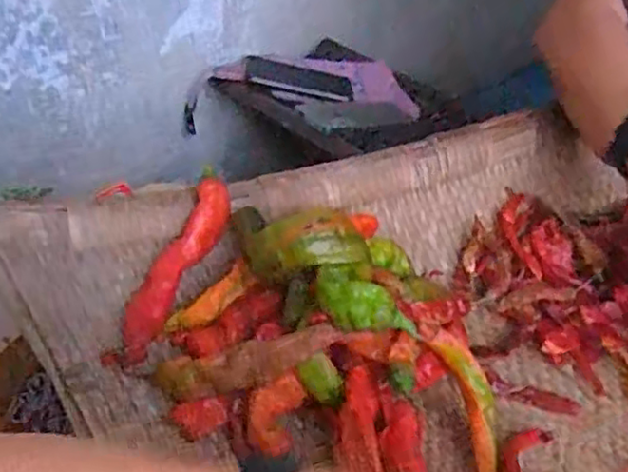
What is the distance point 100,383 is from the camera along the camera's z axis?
431 millimetres

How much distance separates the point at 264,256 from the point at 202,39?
61.1 cm

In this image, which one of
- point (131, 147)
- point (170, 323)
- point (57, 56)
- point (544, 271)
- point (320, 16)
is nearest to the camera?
point (170, 323)

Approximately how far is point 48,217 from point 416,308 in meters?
0.275

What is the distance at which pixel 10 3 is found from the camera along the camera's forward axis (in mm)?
761

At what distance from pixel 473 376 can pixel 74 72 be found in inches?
26.13

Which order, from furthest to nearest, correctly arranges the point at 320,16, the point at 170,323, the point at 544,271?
the point at 320,16 → the point at 544,271 → the point at 170,323

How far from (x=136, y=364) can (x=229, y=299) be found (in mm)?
76

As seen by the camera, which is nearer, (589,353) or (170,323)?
(170,323)

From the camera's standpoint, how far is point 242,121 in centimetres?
100.4

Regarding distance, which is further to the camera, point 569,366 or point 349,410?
point 569,366

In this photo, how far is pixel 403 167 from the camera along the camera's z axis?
591mm

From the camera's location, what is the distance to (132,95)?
92.4cm

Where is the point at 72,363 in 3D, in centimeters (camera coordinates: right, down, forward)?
(-15.9, 8.3, 43.4)

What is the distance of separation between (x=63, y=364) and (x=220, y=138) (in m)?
0.625

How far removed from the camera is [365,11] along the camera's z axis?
111.6 cm

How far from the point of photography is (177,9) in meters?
0.894

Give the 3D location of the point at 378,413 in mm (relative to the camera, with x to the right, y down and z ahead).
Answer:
(41, 113, 423)

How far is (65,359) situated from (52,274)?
75mm

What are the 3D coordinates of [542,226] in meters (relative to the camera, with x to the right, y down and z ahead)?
(0.211, -0.008, 0.617)

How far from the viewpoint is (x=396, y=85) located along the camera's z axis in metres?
1.015

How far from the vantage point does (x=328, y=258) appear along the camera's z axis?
1.353 feet

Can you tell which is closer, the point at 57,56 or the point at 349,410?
the point at 349,410
